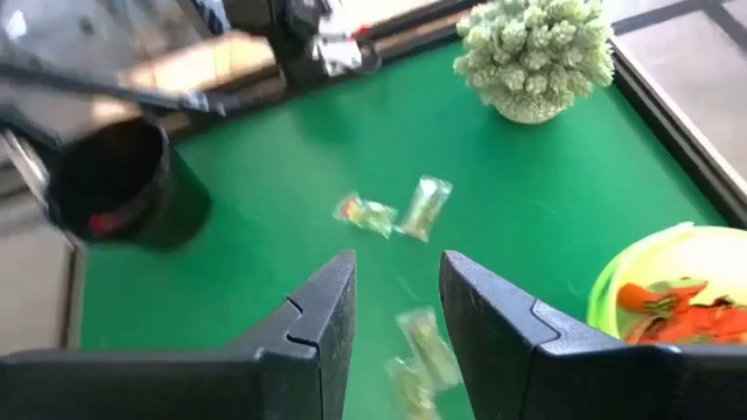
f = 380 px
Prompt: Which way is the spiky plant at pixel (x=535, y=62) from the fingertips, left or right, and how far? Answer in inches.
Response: Relative to the jaws, the side-to-side position of the spiky plant at pixel (x=535, y=62) is 5.6 in right.

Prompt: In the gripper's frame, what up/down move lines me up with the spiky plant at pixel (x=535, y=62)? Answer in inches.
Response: The gripper's vertical error to the spiky plant at pixel (x=535, y=62), expressed in its own frame, is 2.3 in up.

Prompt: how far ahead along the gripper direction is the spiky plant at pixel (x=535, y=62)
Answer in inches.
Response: Ignoring sideways offset, the spiky plant at pixel (x=535, y=62) is ahead of the fingertips along the gripper's pointing direction by 11.1 in.

